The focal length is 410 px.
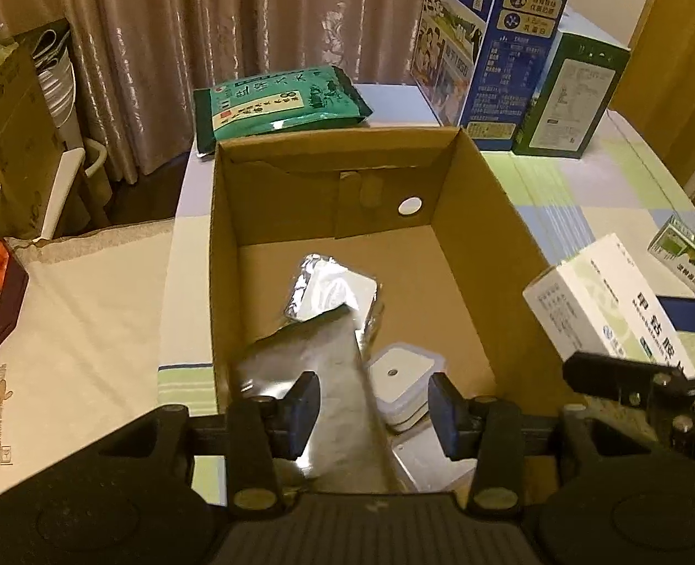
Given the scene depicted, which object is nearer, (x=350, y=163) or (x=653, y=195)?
(x=350, y=163)

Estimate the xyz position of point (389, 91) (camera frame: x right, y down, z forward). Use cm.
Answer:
(6.4, -30.5, 60.6)

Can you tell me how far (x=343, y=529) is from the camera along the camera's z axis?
54 millimetres

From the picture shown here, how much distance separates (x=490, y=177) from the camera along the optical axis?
0.304 metres

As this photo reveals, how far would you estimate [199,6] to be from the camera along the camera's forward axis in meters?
1.062

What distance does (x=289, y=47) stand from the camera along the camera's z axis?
50.71 inches

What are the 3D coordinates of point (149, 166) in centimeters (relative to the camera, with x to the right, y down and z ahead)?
(-82.3, -47.2, 151.7)

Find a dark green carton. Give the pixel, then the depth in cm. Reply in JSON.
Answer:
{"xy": [573, 95], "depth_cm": 44.9}

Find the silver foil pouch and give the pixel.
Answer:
(319, 365)

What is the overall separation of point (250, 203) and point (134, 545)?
34.0cm

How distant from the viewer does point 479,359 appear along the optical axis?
35.1 centimetres

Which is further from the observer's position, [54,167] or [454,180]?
[54,167]

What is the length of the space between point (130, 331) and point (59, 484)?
26.60 inches

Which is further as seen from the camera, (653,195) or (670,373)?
(653,195)

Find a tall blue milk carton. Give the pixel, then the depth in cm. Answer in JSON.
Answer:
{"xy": [490, 34], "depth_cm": 38.3}

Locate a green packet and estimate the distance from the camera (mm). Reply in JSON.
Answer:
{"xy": [281, 106], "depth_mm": 474}

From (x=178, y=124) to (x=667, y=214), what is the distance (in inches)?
63.92

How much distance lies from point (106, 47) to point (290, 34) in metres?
0.667

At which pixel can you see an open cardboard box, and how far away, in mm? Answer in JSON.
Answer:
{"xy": [468, 216], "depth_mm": 352}

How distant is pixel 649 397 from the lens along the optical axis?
0.115 m

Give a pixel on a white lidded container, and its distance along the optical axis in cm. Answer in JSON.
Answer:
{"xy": [402, 376], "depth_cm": 29.0}

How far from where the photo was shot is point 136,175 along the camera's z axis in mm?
1507

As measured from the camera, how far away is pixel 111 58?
1122mm
